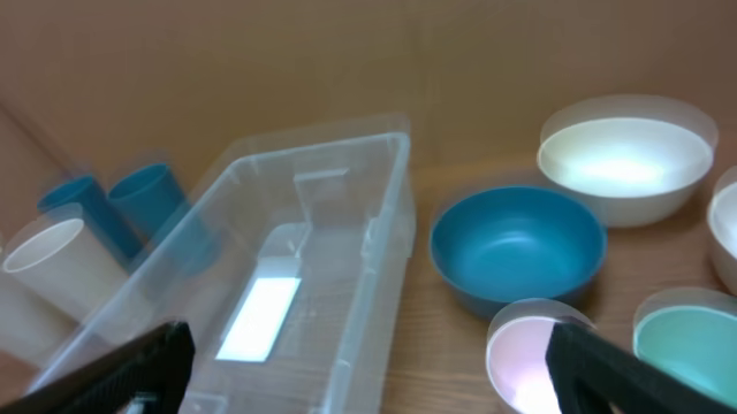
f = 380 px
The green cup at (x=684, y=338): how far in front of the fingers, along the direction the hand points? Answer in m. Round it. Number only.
0.12
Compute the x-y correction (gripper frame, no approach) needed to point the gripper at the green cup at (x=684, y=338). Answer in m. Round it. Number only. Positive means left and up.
-0.22, -0.12
